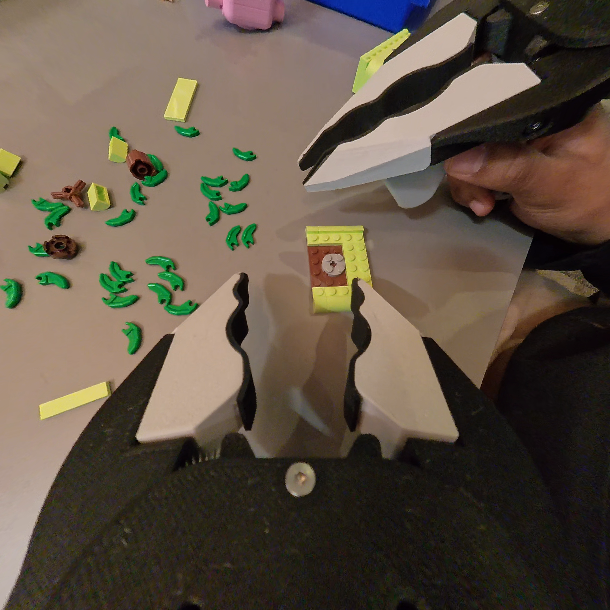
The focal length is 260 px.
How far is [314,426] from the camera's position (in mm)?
144

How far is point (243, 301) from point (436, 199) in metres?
0.184

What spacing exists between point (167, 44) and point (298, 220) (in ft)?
0.743

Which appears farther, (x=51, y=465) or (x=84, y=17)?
(x=84, y=17)

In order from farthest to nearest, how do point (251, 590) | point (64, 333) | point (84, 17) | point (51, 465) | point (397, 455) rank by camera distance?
point (84, 17), point (64, 333), point (51, 465), point (397, 455), point (251, 590)

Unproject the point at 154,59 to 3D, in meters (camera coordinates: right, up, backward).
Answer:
(-0.136, 0.222, -0.231)

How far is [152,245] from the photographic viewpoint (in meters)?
0.172

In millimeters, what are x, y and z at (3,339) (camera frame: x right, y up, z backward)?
(-170, -19, -145)

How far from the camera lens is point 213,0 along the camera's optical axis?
0.761ft

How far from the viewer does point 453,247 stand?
19.3 centimetres

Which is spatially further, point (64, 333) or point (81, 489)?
point (64, 333)

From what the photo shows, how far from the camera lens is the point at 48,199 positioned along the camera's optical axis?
0.176m

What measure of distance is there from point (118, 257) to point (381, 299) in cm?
16.7

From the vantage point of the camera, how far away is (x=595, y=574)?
9.9cm

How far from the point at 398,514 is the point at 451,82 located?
0.524 ft

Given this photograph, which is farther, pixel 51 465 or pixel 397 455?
pixel 51 465

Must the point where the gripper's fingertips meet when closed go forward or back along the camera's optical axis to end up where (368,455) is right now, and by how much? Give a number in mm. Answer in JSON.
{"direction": "back", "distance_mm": 95}

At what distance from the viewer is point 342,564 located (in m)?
0.040

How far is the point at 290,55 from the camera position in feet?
0.823

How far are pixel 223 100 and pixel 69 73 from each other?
130mm

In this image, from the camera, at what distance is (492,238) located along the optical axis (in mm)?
199

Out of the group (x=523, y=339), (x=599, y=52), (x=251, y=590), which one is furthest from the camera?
(x=523, y=339)

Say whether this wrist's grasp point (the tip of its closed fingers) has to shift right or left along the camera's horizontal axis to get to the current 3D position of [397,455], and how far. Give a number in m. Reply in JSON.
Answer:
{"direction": "right", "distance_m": 0.024}

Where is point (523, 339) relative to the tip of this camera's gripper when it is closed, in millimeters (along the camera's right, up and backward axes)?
(158, -39, -32)

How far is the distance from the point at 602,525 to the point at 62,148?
0.376 m

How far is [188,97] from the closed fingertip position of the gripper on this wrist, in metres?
0.199

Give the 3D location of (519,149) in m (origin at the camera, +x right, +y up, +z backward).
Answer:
(0.102, 0.074, -0.122)
